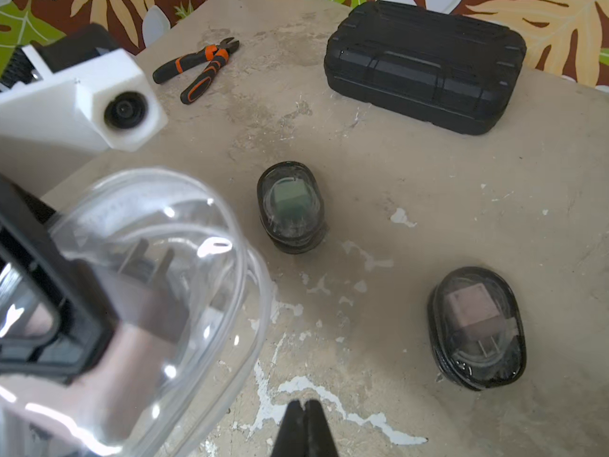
What's the biggest dimension of the case at (434, 67)? Give it in metres. Round it. Just the number.

0.24

